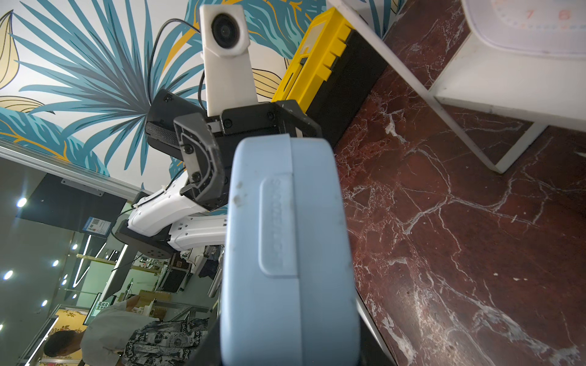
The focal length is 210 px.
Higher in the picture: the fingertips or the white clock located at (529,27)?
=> In the picture, the white clock located at (529,27) appears higher than the fingertips.
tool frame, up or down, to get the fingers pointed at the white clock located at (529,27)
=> You'd move up.
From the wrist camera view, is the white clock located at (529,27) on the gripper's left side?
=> no
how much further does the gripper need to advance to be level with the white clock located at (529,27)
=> The white clock located at (529,27): 8.9cm.
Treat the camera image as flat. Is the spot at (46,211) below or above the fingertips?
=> In the camera image, the spot at (46,211) is above the fingertips.
